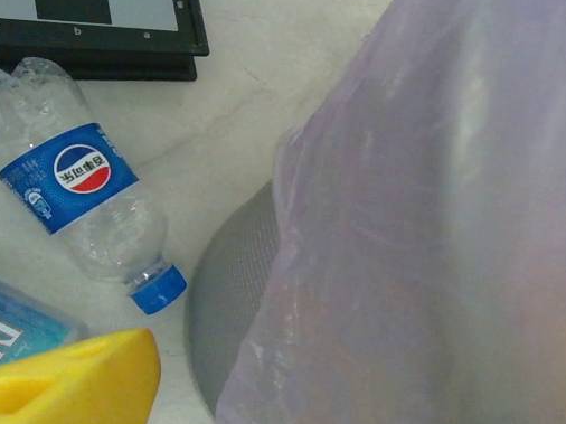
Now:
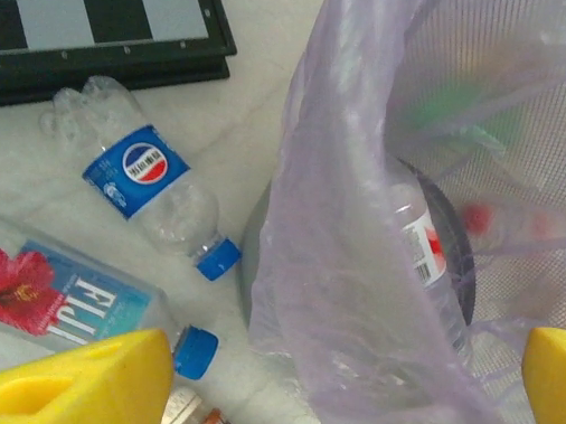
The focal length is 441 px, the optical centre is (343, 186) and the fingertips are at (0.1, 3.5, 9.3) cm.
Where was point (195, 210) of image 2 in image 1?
[138, 230]
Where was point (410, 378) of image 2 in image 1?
out of view
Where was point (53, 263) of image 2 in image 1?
out of view
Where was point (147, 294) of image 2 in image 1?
[63, 329]
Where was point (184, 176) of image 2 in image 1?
[129, 188]
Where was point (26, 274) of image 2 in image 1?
out of view
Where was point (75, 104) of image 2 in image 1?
[0, 87]
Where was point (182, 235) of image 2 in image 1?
[119, 258]
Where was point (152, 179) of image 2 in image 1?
[89, 189]
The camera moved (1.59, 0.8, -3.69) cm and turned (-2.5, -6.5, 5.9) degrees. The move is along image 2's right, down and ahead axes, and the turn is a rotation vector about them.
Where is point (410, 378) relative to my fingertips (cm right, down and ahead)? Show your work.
Match in image 1: out of view, so can't triangulate
Estimated depth ~ 8.4 cm
Right of the camera = (x - centre x) * depth / focal length = (410 - 343) * 8.4 / 441 = 1.3 cm
Down from the camera = (y - centre y) * depth / focal length = (378 - 186) * 8.4 / 441 = 3.7 cm
From the fingertips = (right, down, depth) - fingertips = (1.3, 3.7, 8.4) - (0.1, 3.5, 9.3) = (1.2, 0.2, -0.9) cm
Would closing now pinch that exact spot? yes
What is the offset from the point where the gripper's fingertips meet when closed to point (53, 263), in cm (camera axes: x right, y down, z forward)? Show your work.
Match in image 1: out of view, so can't triangulate
Estimated depth ~ 25.6 cm
Right of the camera ~ -17.1 cm
Down from the camera ~ 4.6 cm
From the fingertips = (right, down, depth) - fingertips = (-17.1, 4.6, 25.6) - (0.1, 3.5, 9.3) = (-17.2, 1.1, 16.3) cm
Would closing now pinch that exact spot? no
